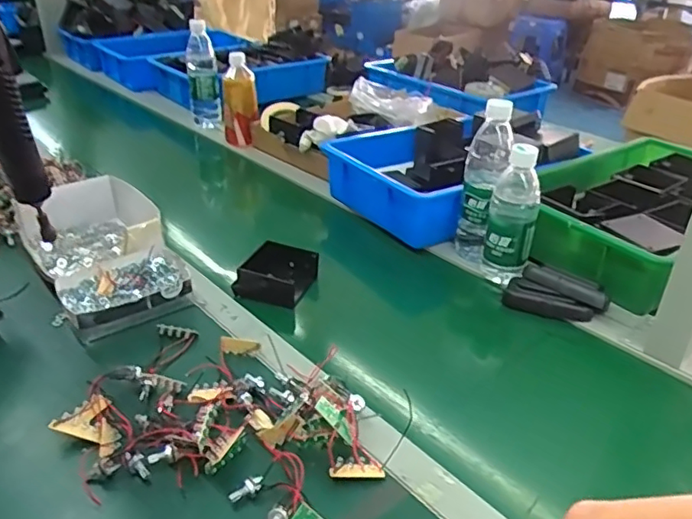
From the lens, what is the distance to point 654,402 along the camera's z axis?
2.672ft

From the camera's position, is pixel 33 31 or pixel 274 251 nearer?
pixel 274 251

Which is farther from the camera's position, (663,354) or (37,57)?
(37,57)

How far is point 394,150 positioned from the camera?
3.569ft

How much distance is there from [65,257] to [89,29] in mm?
1342

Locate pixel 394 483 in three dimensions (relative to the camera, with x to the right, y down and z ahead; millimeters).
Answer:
(43, 198, 518)

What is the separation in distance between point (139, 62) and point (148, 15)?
0.352 meters

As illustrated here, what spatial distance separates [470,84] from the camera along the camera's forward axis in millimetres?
1354

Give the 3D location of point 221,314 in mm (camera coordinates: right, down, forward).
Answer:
(-156, 69, 735)

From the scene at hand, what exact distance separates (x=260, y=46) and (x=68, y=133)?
1067 millimetres

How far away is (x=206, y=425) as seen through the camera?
522 millimetres

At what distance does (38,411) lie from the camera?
2.082 ft

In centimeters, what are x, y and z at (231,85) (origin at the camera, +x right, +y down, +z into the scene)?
(-23.6, -35.7, 120.5)

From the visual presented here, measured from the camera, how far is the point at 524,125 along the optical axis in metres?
1.063

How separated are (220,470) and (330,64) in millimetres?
1386

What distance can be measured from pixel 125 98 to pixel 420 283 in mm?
1145

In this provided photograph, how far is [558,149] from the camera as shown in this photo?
3.253 ft

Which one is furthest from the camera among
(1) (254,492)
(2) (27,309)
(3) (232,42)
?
(3) (232,42)

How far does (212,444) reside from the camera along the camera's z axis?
0.519 m

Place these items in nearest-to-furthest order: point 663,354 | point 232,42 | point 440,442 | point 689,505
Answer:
point 689,505 < point 440,442 < point 663,354 < point 232,42

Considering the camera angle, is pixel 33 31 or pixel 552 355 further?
pixel 33 31

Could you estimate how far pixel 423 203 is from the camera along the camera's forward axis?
2.791ft

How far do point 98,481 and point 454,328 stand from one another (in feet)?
1.925
